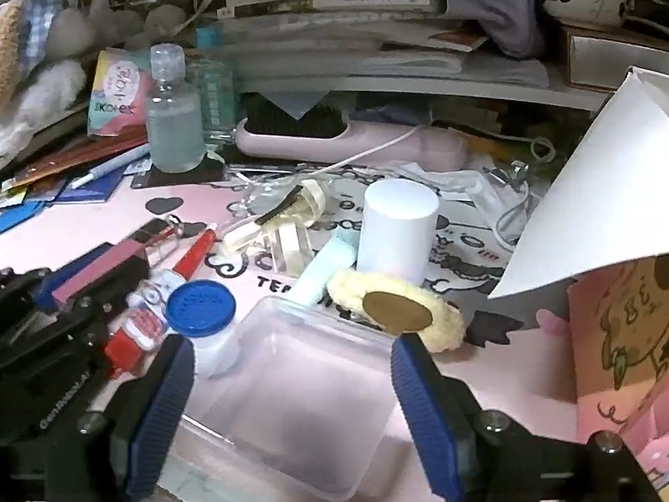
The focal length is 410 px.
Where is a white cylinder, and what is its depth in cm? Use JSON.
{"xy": [401, 207], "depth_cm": 20.0}
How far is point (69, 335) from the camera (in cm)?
15.6
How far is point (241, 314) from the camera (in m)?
0.212
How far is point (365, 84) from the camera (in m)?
0.329
